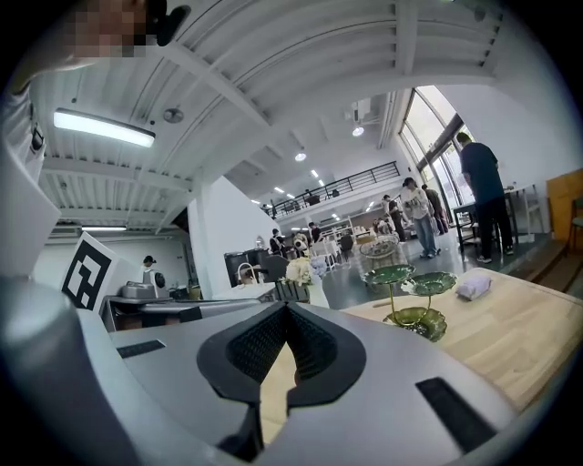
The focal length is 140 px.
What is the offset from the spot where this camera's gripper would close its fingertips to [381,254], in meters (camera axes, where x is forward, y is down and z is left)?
(1.467, 0.210, -1.189)

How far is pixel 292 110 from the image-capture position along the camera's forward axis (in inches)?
53.21

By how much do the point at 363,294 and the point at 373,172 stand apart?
5791 mm

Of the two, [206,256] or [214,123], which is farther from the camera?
[206,256]

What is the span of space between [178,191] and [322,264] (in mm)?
3223

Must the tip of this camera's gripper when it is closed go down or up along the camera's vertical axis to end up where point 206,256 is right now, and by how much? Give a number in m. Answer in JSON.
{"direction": "down", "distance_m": 0.298}

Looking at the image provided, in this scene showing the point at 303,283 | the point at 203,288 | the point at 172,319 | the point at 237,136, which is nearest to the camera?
the point at 172,319

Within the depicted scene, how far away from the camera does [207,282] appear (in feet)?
8.011

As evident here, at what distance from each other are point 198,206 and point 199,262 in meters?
1.177

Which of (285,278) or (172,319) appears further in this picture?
(285,278)

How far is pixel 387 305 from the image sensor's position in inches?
23.25

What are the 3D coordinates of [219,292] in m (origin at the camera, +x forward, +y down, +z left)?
(1.875, 0.892, 1.050)

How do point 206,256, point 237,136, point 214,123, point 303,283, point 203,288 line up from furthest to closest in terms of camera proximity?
point 203,288 > point 206,256 > point 237,136 > point 214,123 > point 303,283

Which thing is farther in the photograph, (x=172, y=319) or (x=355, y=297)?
(x=355, y=297)

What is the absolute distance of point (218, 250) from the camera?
209.7 cm

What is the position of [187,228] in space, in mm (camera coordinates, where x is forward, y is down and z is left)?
(3505, -148, 2986)

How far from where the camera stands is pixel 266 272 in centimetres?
209.2

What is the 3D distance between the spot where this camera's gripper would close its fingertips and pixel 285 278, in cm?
54.2

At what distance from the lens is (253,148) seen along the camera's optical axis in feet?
5.485

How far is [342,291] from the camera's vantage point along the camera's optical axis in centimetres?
206.0

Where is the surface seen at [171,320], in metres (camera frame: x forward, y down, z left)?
(0.074, 0.065, 0.088)

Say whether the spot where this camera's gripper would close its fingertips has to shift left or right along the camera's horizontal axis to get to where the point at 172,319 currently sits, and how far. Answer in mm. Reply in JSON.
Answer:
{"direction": "left", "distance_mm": 80}

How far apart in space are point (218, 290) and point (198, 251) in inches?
44.16

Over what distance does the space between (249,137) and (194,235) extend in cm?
217.0

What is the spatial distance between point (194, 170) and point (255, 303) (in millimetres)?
2807

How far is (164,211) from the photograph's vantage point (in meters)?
2.837

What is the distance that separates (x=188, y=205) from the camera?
2.626 metres
